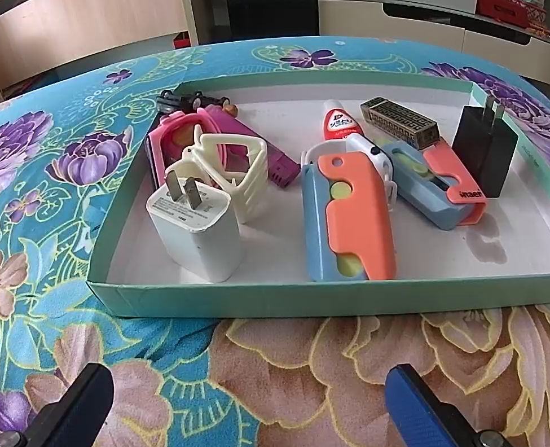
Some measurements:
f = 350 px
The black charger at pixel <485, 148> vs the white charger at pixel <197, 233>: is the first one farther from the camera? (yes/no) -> Yes
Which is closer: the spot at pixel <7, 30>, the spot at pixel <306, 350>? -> Should be the spot at pixel <306, 350>.
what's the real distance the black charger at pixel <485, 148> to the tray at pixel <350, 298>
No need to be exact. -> Roughly 138 millimetres.
